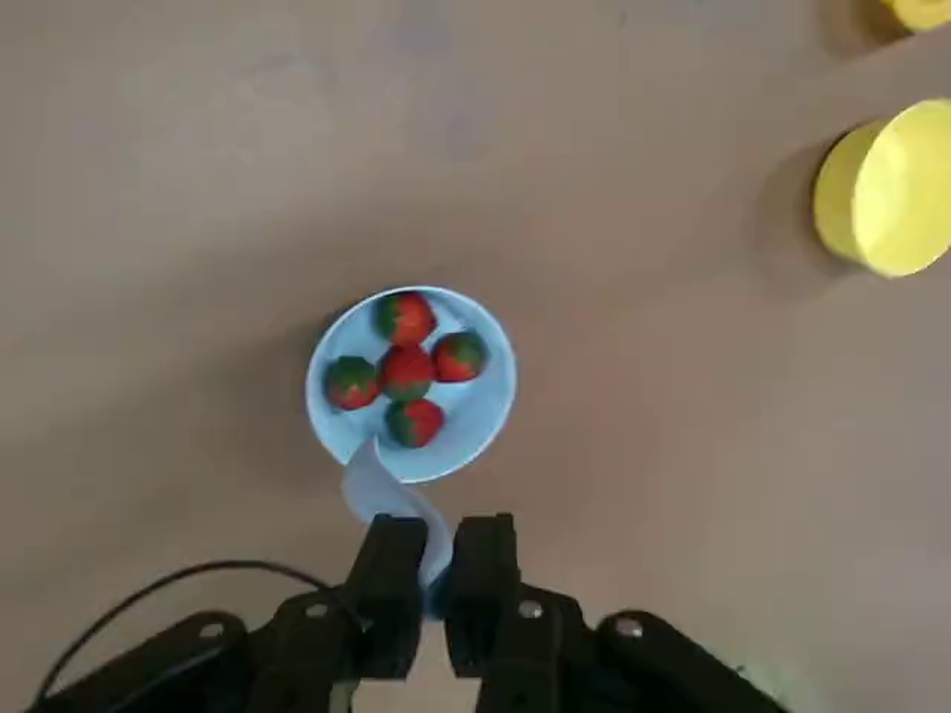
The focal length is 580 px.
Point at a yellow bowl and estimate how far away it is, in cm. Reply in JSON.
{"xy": [883, 184], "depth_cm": 44.5}
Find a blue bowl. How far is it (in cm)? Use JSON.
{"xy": [477, 404], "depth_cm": 36.5}
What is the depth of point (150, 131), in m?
0.292
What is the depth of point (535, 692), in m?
0.082
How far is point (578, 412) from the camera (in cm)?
42.4
